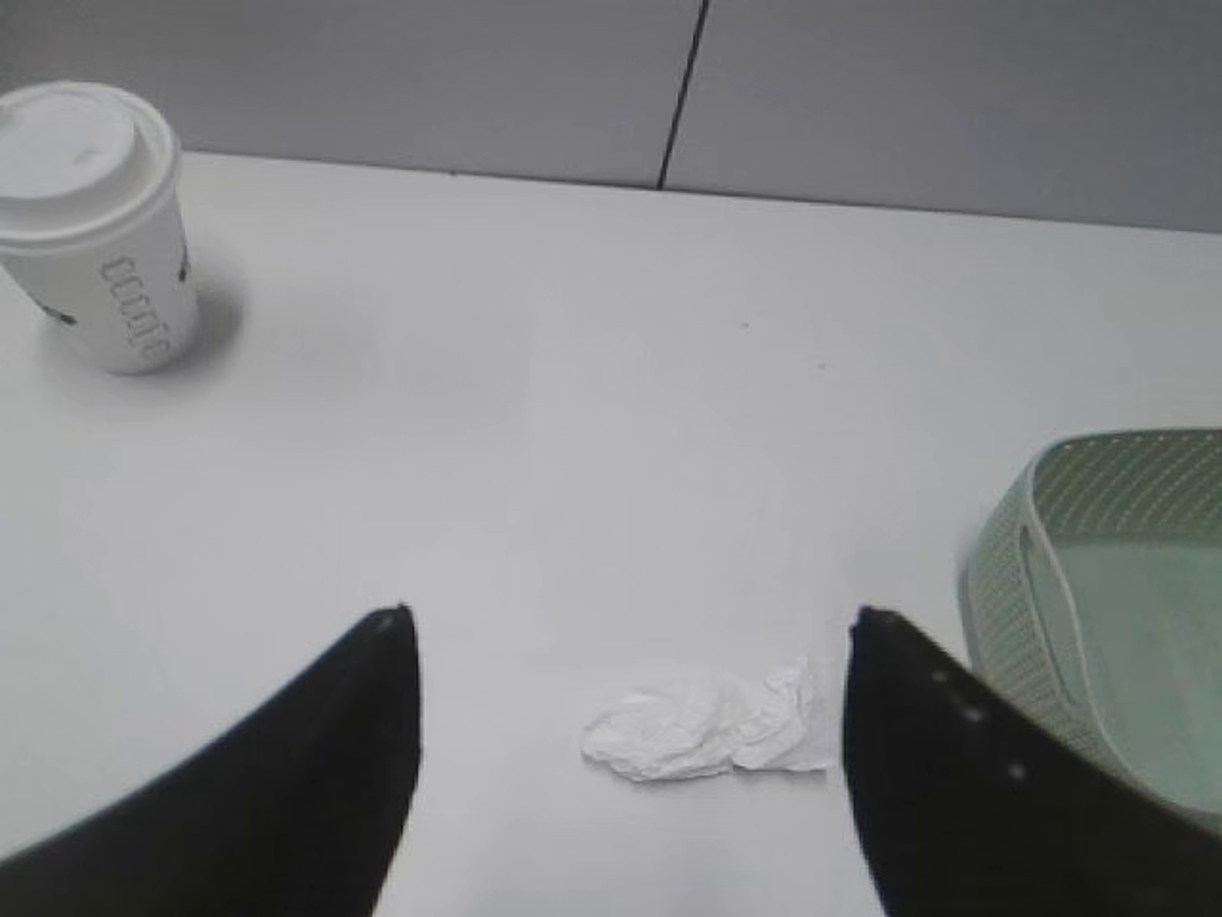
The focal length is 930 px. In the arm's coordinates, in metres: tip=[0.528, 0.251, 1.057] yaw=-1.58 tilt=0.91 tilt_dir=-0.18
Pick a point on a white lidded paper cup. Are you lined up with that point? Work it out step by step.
White lidded paper cup: at (100, 226)
Spot straight below the gripper: (453, 888)
Offset right in the image ≈ -0.165 m
Offset up in the image ≈ 0.217 m
Image right, in the arm's axes = (cos(yaw), sin(yaw)) = (cos(-1.58), sin(-1.58)) = (-0.009, -1.000)
Image up, in the arm's axes = (-sin(yaw), cos(yaw)) = (1.000, -0.009)
Move = offset right · image right + offset up · image up = -0.165 · (-0.009, -1.000) + 0.217 · (1.000, -0.009) = (0.218, 0.163) m
Goal = tip + move = (0.528, 0.251) + (0.218, 0.163) = (0.746, 0.414) m
Length of the move = √(0.218² + 0.163²) = 0.272 m
Lined up (within 0.02 m)? 0.272 ≥ 0.02, so no
